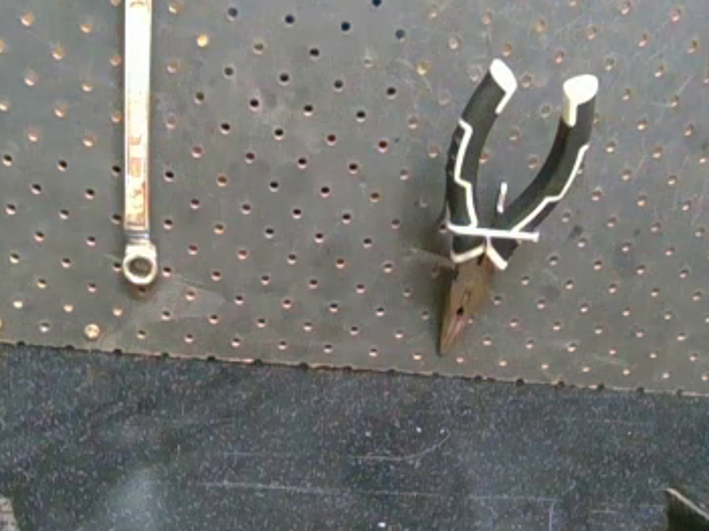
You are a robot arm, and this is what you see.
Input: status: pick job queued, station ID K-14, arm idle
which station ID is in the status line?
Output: The station ID is K-14.
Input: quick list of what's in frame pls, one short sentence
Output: A wrench and black-and-white-handled pliers on a grey pegboard, above a dark speckled surface with a dark object at the bottom right corner.
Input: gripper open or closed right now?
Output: Can't tell from this view
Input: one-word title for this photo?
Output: Tools
Input: Let me know the depth of the wrench at pixel (138,97). Report lengths in meters. Reply in plain English.
Output: Looks like 0.303 m.
